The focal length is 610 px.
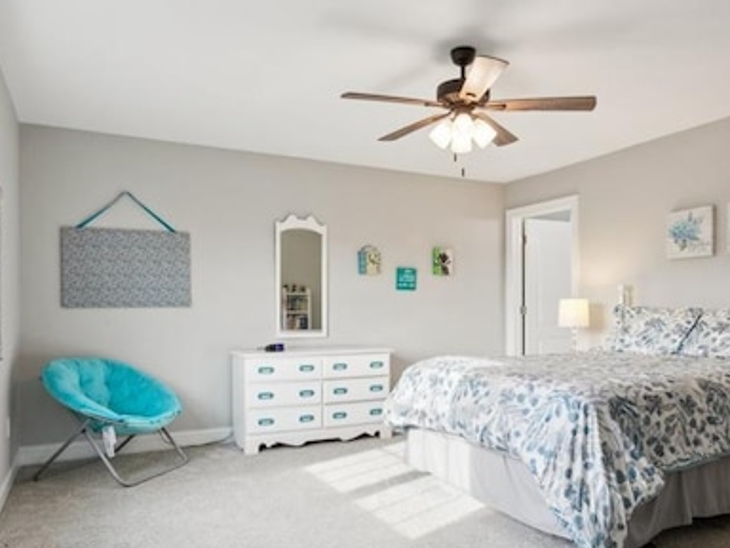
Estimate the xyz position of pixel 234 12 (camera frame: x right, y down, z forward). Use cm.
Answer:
(-59, -119, 289)

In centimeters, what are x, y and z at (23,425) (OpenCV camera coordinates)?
(-241, 108, 436)

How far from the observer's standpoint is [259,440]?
4.63 metres

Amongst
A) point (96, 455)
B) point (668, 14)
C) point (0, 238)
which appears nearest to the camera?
point (668, 14)

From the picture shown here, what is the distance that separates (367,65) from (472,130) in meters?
0.69

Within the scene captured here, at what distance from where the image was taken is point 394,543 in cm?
280

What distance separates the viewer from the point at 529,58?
3.29 metres

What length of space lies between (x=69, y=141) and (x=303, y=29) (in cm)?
251

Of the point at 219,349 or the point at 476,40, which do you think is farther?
the point at 219,349

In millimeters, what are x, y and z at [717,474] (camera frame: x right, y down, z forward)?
(1769, 1007, 2937)

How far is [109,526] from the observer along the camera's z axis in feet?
10.2

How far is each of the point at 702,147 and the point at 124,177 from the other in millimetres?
4354

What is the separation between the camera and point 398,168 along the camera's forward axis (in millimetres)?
5820

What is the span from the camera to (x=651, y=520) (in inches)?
104

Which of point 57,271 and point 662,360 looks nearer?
point 662,360

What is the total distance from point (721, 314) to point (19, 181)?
16.2 feet

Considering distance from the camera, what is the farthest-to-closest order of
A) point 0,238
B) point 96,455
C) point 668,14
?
point 96,455
point 0,238
point 668,14

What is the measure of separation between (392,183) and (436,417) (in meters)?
2.90

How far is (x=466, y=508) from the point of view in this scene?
3.24m

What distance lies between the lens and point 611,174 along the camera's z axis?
205 inches

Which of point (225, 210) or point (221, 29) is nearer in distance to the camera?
point (221, 29)

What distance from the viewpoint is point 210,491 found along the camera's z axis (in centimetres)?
365

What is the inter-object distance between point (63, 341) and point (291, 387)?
1.70m
